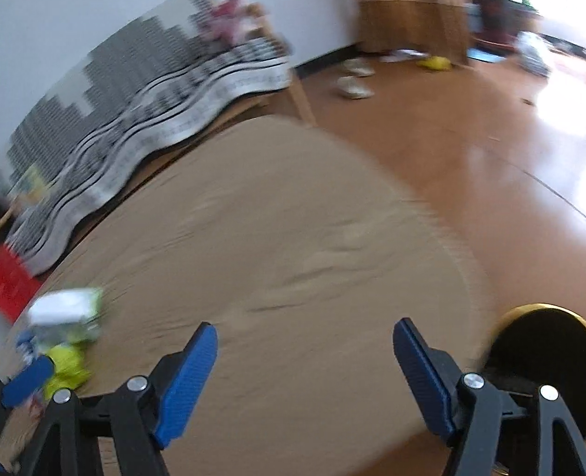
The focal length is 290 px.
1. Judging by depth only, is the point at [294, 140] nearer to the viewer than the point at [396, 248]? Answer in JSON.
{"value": false}
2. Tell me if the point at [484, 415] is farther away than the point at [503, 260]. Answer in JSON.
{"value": false}
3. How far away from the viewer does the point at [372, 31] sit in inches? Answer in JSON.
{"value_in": 61}
